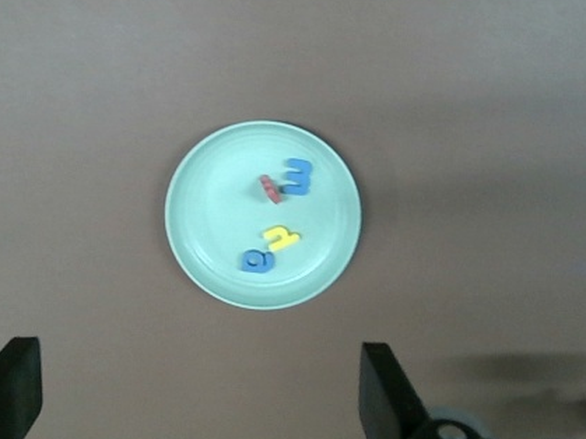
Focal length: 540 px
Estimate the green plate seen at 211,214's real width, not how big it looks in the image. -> 0.203 m
